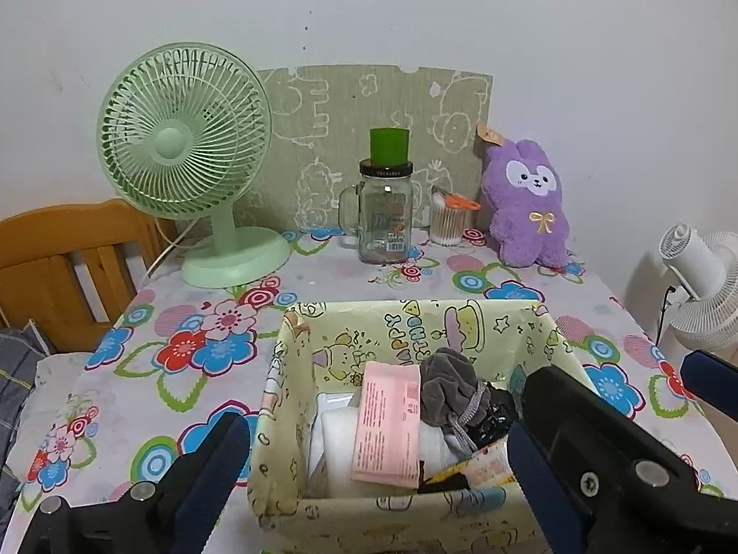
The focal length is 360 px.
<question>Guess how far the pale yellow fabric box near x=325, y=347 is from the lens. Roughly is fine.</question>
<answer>11 inches</answer>
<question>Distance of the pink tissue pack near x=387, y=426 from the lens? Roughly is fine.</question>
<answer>9 inches</answer>
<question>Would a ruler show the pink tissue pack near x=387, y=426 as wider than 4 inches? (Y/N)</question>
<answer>N</answer>
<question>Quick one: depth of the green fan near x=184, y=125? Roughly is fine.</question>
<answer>12 inches</answer>
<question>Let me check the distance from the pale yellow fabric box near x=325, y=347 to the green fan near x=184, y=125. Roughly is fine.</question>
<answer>11 inches</answer>
